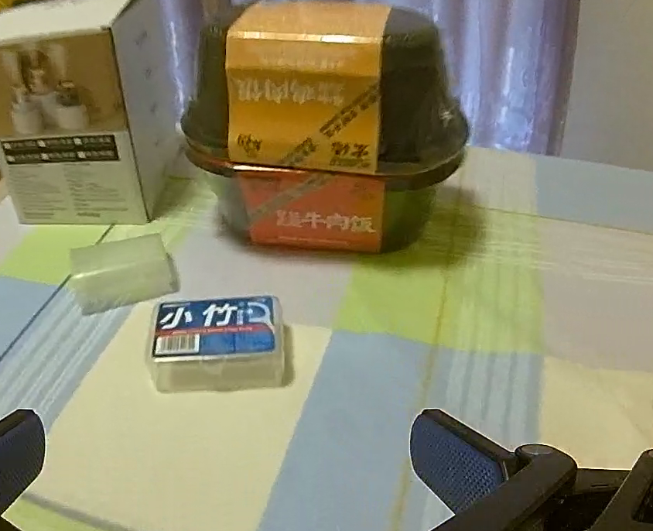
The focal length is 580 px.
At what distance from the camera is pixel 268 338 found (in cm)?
34.3

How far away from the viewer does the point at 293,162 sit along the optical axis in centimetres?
37.7

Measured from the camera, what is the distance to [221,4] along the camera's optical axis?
1287 millimetres

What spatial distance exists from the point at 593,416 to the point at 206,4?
1.289 metres

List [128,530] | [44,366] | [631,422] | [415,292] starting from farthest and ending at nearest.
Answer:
[415,292], [44,366], [631,422], [128,530]

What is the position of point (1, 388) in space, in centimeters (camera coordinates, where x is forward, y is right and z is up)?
(34.1, -21.6, -8.4)

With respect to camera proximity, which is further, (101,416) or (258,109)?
(258,109)

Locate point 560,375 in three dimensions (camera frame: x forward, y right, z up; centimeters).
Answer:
(35.5, 15.6, -7.0)

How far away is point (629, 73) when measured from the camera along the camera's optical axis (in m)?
0.863

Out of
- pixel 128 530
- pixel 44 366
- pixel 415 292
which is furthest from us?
pixel 415 292

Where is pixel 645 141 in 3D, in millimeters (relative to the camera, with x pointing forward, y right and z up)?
(803, 512, 192)

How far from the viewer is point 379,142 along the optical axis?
36.2 cm

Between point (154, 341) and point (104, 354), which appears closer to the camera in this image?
point (154, 341)

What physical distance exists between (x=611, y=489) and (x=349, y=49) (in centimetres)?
30.7

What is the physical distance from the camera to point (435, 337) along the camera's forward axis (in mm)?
383

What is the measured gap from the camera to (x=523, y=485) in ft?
0.267

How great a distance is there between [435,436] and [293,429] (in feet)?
0.725

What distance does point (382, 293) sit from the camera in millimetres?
416

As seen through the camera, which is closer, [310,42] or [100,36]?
[310,42]

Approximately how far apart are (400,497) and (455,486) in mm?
201

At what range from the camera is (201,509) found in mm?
284

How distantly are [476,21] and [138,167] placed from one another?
109.1 cm

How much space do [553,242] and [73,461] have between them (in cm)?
39.8
